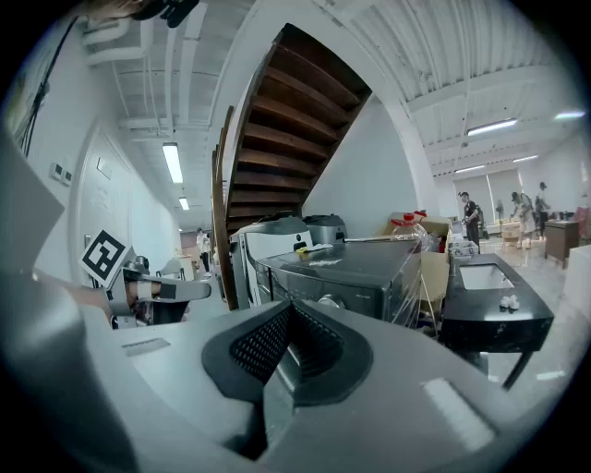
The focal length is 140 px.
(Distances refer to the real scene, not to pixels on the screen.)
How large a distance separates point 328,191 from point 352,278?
5.511 ft

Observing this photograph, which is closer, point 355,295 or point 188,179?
point 355,295

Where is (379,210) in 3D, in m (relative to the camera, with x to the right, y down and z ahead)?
(0.885, -0.257, 1.320)

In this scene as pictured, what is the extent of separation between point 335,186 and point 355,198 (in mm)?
311

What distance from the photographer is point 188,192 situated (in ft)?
10.259

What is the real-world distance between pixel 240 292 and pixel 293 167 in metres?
1.462

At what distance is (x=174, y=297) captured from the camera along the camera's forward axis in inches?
5.41

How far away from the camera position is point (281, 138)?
1238mm

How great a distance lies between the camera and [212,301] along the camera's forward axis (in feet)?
6.505

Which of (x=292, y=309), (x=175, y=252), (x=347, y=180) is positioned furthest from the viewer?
(x=175, y=252)

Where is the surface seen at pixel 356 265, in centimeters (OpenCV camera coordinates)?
(15.9, 7.9, 33.4)

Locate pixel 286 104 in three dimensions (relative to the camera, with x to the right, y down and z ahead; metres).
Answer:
(-0.070, -1.213, 1.027)

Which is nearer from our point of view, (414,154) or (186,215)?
(414,154)

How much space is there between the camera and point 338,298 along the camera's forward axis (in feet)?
0.830

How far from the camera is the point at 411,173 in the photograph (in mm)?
1036

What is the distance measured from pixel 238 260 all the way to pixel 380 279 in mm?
1058

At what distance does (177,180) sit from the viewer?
6.932 ft

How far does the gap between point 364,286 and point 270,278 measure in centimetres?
34.6

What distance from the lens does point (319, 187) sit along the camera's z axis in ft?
6.131

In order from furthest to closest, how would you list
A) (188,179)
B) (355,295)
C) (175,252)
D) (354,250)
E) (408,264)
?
(175,252) > (188,179) > (354,250) > (408,264) > (355,295)

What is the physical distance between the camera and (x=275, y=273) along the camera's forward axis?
18.02 inches

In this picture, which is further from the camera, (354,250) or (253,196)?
(253,196)

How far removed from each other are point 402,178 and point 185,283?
5.452 ft
